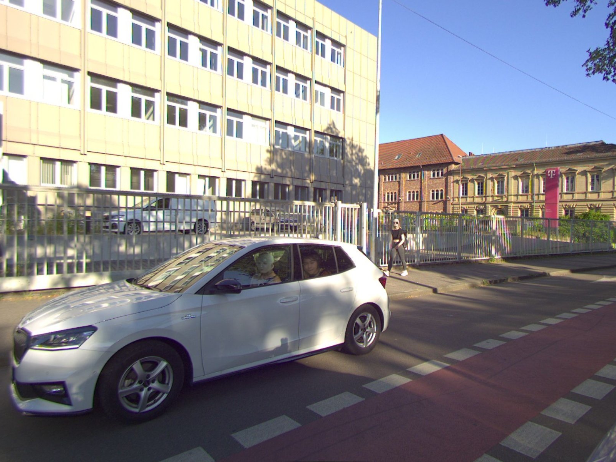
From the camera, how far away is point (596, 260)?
1685 cm

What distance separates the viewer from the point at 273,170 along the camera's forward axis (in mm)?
32946

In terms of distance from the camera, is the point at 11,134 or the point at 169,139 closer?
the point at 11,134

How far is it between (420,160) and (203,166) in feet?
148

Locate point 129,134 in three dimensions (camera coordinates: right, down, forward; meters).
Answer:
(-11.54, -6.00, 25.37)

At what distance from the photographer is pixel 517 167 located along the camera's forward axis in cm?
5286

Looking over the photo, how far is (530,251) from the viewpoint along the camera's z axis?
18.5 m

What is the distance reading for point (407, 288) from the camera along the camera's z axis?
9205 mm

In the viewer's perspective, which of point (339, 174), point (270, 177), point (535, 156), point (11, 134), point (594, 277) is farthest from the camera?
point (535, 156)

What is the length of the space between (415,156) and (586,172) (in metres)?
26.0

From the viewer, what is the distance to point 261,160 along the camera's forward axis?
3238 cm

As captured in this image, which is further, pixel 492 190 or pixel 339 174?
pixel 492 190

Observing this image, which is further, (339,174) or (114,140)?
(339,174)

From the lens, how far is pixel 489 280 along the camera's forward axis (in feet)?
35.9

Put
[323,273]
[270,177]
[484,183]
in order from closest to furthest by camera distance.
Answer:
[323,273], [270,177], [484,183]

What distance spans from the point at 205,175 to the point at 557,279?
2413 cm

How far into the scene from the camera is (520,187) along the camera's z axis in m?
52.5

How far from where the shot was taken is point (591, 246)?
21.3 m

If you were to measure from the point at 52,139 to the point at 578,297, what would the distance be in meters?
25.7

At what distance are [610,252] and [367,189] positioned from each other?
2374 centimetres

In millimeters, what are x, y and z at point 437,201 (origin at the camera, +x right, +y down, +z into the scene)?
(21336, -4723, 62049)

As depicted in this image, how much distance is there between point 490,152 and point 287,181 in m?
41.4

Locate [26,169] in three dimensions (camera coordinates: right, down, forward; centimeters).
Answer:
(-1555, -330, 2193)
